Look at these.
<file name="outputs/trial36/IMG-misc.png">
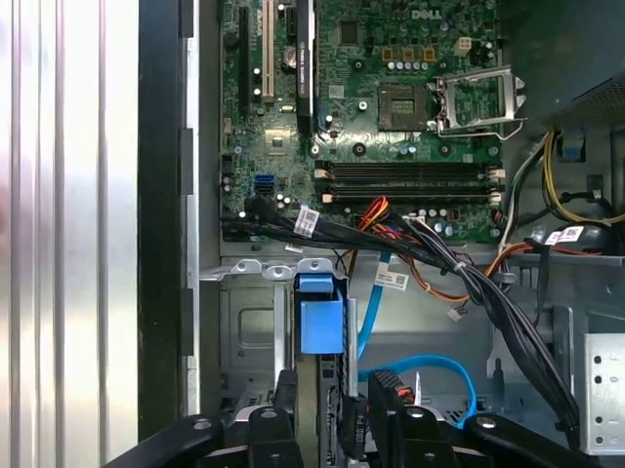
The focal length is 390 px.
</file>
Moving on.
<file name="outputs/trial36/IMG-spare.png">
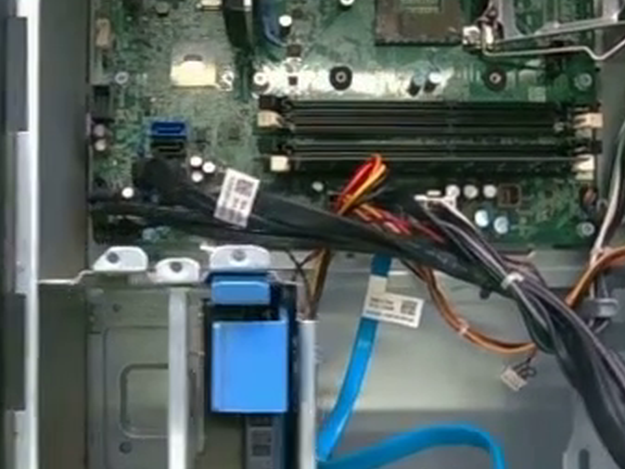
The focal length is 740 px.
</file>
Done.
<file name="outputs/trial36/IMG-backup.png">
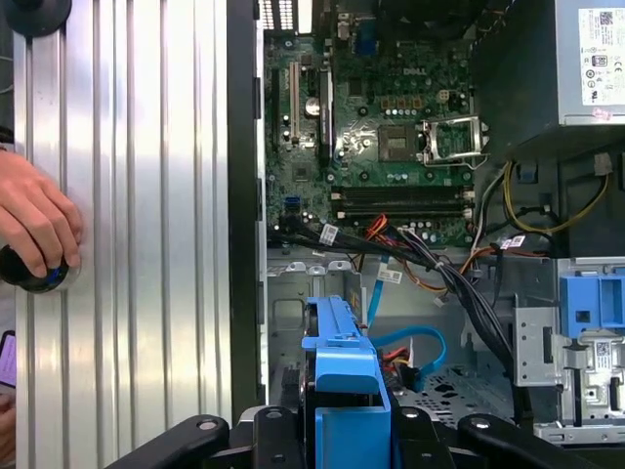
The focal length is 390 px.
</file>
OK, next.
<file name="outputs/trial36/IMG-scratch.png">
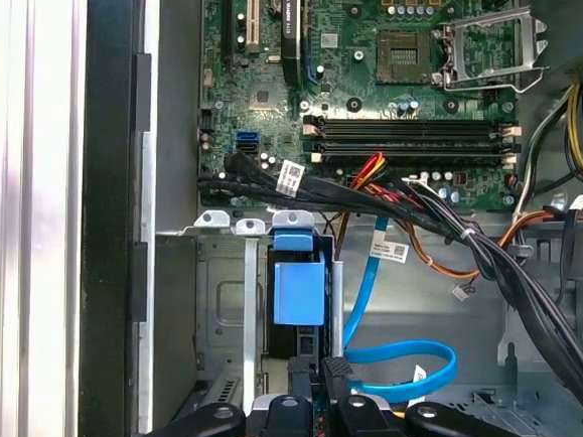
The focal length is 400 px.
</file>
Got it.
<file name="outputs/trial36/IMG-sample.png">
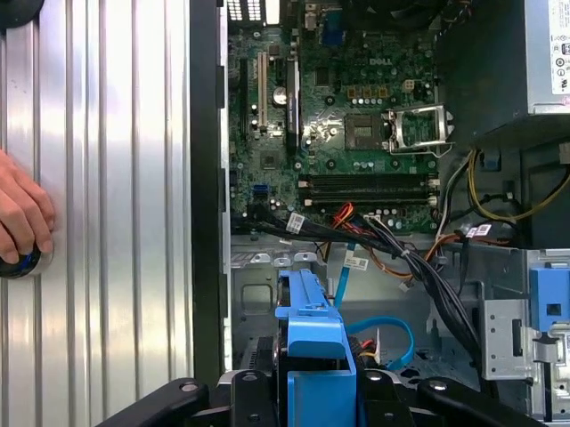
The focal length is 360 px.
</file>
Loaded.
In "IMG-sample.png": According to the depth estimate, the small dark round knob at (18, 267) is fifteen inches from the camera.
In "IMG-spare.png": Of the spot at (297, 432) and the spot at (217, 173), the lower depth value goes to the spot at (297, 432).
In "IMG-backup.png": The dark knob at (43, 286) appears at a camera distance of seventeen inches.
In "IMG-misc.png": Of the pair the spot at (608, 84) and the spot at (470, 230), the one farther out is the spot at (470, 230).
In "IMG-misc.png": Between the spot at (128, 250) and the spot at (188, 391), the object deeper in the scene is the spot at (128, 250).
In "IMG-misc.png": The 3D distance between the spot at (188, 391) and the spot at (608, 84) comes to twelve inches.
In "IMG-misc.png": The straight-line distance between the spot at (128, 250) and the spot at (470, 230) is twelve inches.
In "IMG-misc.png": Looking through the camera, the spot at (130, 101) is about fourteen inches away.
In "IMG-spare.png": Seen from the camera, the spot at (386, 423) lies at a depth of fourteen inches.
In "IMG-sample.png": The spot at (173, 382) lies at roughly four inches from the camera.
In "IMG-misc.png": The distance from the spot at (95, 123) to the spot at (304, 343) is twelve inches.
